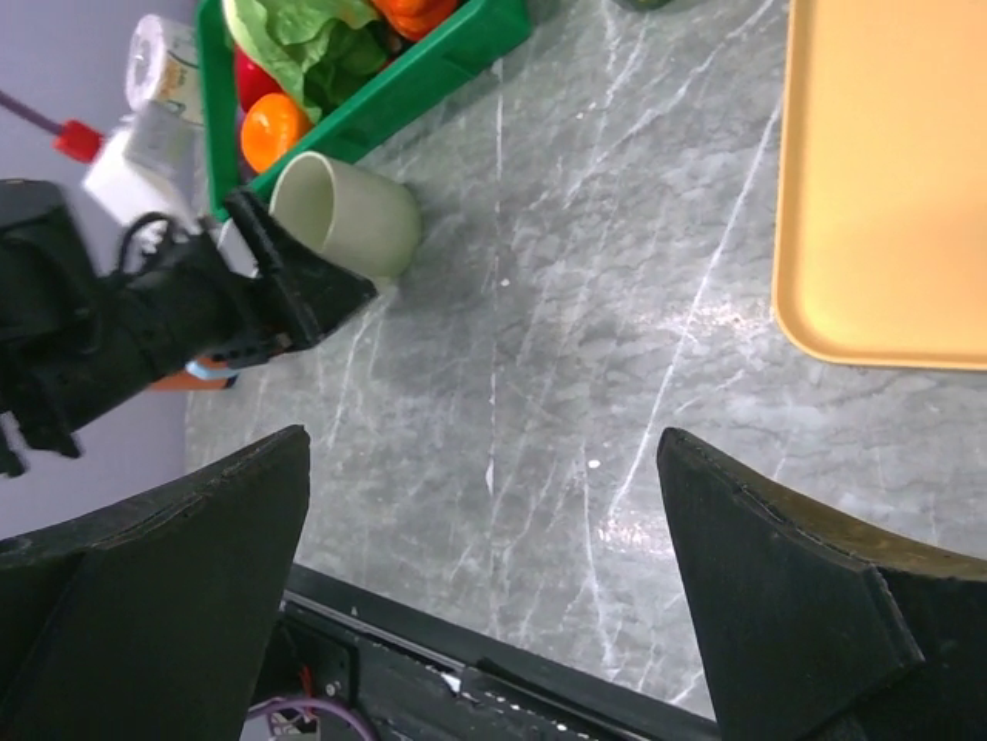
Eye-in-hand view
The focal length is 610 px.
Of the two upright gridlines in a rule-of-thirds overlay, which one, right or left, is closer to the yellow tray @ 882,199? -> Right
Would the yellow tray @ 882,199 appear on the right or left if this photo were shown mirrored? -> Left
